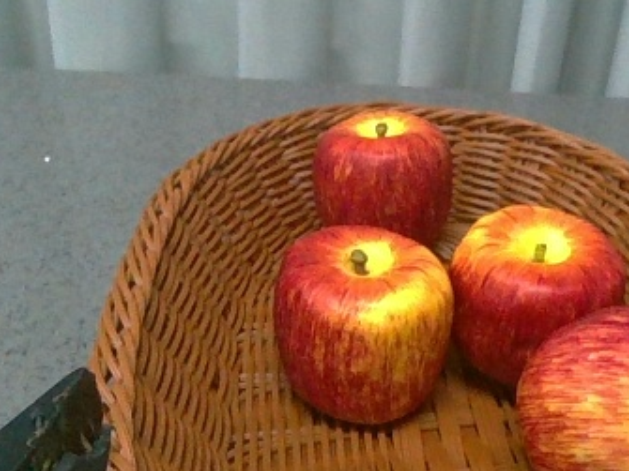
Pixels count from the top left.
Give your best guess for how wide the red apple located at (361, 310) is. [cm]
6.4 centimetres

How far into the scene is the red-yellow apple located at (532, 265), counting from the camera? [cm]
26.9 centimetres

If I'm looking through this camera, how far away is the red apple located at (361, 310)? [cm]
25.9 centimetres

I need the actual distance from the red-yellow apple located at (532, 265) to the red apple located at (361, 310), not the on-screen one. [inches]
2.5 inches

